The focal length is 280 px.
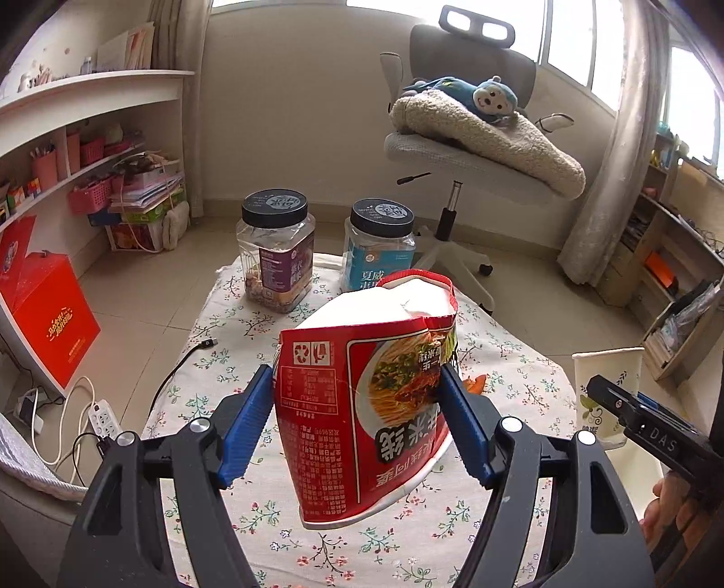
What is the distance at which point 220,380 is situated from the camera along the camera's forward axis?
0.32 metres

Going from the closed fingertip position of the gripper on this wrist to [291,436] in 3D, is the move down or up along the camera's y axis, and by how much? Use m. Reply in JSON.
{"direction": "down", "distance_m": 0.018}

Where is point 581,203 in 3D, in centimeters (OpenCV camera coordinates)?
(131.5, -56.2, 115.8)

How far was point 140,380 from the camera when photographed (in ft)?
1.76

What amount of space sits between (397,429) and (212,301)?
0.42 m

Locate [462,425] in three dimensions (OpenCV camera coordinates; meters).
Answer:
(0.036, 0.043, 0.084)

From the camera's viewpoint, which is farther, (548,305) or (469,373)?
(548,305)

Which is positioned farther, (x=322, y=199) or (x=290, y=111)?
(x=322, y=199)

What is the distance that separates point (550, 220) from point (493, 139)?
1.09m

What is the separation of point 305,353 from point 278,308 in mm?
340

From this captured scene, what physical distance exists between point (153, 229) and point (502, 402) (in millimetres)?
1251

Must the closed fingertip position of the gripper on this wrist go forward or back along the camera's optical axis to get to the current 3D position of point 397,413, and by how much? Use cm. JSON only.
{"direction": "back", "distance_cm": 3.3}

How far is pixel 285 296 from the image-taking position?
0.41 metres

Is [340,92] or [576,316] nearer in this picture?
[340,92]

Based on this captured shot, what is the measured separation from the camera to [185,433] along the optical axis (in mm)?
65

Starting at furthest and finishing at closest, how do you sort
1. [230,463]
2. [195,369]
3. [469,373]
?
[469,373] → [195,369] → [230,463]

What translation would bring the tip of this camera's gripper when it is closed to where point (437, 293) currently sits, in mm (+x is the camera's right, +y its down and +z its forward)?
(39, -38, 1)

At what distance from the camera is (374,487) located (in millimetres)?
95

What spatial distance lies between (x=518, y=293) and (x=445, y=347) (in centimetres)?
117.3

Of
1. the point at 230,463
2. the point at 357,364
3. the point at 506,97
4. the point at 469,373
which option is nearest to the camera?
the point at 230,463

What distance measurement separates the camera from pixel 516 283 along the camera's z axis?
3.722 feet

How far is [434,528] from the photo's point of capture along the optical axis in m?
0.21

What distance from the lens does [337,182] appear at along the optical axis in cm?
119.1

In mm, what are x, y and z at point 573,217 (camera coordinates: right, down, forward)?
(1290, -489, 1232)

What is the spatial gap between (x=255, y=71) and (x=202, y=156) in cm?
46.2

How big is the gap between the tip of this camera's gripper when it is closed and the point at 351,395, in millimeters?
39

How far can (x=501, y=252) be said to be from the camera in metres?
1.35
